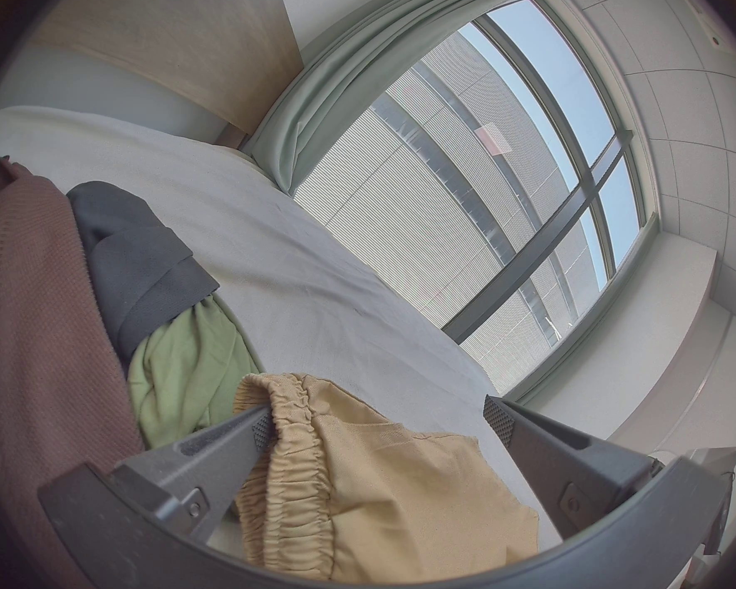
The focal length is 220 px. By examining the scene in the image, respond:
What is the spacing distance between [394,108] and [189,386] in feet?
4.093

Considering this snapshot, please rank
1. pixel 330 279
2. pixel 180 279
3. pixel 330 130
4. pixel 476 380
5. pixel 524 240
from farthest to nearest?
pixel 524 240 → pixel 476 380 → pixel 330 130 → pixel 330 279 → pixel 180 279

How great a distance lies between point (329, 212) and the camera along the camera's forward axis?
3.341 ft

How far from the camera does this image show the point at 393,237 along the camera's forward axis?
111.7cm

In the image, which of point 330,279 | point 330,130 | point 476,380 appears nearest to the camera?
point 330,279

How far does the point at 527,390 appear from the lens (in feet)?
4.952

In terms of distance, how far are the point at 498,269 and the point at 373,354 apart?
132.0 cm

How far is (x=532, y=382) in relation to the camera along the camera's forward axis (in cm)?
149.8

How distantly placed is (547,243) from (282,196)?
1.549m

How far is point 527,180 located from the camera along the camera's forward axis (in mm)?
1074

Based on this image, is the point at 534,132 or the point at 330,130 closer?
the point at 330,130

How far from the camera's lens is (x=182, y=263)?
135 mm

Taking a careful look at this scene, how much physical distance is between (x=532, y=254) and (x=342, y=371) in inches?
58.31

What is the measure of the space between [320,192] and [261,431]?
106.4 centimetres

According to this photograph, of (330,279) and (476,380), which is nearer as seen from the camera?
(330,279)

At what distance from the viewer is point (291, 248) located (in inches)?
16.92

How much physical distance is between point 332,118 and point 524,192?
1.217 meters

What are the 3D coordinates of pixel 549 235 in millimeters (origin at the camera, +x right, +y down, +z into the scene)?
(1208, -397, 1129)

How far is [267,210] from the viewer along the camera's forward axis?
491 millimetres

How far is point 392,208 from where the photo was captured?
1.051 metres

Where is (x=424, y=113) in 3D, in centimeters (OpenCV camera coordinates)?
(27.7, -92.3, 87.4)

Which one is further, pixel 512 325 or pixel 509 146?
pixel 512 325

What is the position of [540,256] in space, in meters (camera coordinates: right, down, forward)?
(1.116, -0.251, 1.137)
